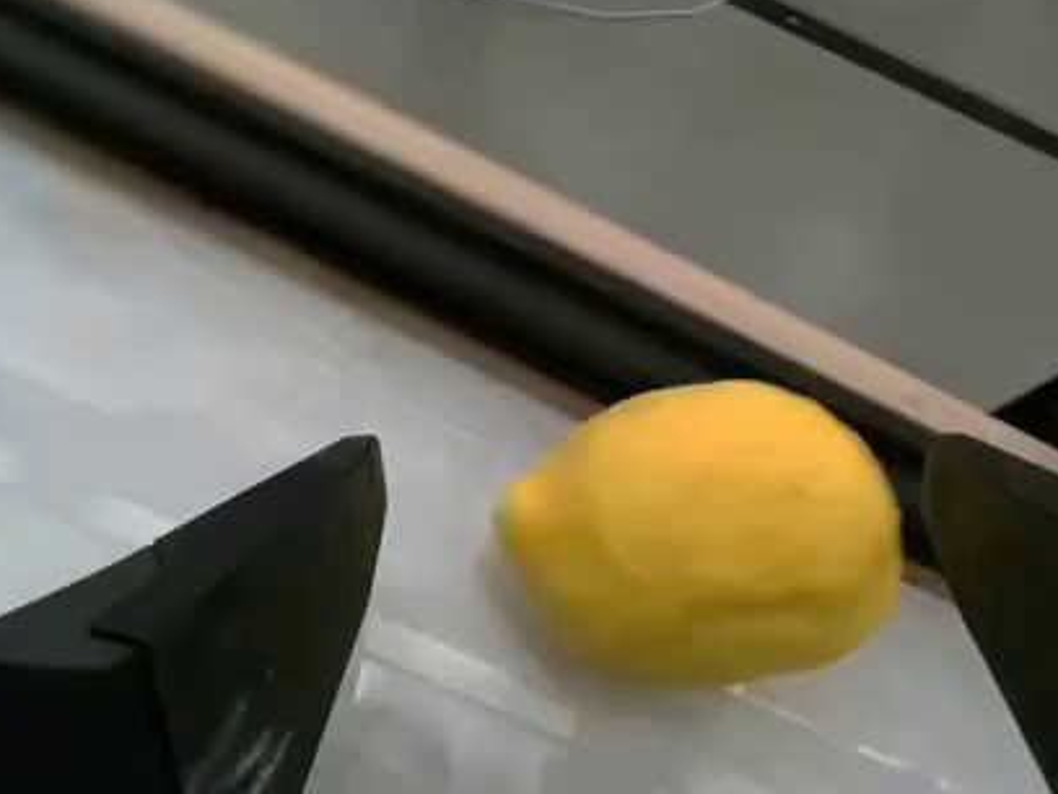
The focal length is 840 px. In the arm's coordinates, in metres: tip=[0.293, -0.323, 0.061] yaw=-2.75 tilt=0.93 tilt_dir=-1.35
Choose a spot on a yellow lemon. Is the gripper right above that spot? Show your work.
Yellow lemon: pixel (704, 528)
Spot straight below the gripper: (609, 542)
Offset right in the image ≈ 0.014 m
Offset up in the image ≈ 0.003 m
Image right, in the arm's axes = (cos(yaw), sin(yaw)) = (cos(-2.75), sin(-2.75)) = (-0.924, -0.382)
Image up, in the arm's axes = (-sin(yaw), cos(yaw)) = (0.382, -0.924)
Move = offset right · image right + offset up · image up = 0.014 · (-0.924, -0.382) + 0.003 · (0.382, -0.924) = (-0.012, -0.008) m
Goal = tip + move = (0.293, -0.323) + (-0.012, -0.008) = (0.281, -0.331) m
Distance to move = √((-0.012)² + (-0.008)²) = 0.014 m
Lined up (within 0.02 m)? 0.014 < 0.02, so yes
